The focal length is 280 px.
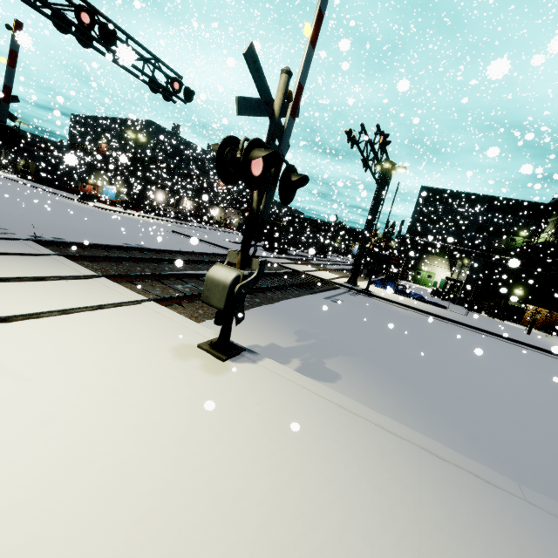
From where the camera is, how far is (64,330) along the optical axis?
4766 mm

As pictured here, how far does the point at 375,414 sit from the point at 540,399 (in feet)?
23.5

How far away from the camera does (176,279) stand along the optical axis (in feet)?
34.7

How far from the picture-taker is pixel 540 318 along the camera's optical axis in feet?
80.8

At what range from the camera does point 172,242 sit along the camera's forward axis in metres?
20.9

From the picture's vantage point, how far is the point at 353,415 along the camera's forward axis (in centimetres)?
449

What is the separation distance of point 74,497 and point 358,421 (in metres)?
3.61

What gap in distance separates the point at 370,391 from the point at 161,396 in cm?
431

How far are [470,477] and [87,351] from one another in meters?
5.80

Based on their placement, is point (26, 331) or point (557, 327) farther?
point (557, 327)

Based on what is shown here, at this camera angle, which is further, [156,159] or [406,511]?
[156,159]

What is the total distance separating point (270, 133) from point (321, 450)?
4883mm

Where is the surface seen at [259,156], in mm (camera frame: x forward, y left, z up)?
(4047, 285, 1777)

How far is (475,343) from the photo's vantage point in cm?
1337

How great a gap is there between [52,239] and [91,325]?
32.7ft

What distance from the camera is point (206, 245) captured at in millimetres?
24828

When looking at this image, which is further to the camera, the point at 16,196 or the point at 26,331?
the point at 16,196

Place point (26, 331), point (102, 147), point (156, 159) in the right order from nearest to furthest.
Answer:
point (26, 331) → point (156, 159) → point (102, 147)

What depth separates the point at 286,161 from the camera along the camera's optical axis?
5.27m

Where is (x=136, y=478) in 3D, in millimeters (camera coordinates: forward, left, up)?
(2602, 1329, -1858)

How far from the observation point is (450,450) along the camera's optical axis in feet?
13.8

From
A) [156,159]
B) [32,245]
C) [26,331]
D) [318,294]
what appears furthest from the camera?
[156,159]

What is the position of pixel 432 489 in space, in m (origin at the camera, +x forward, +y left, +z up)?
(3.38, -1.86, -2.55)
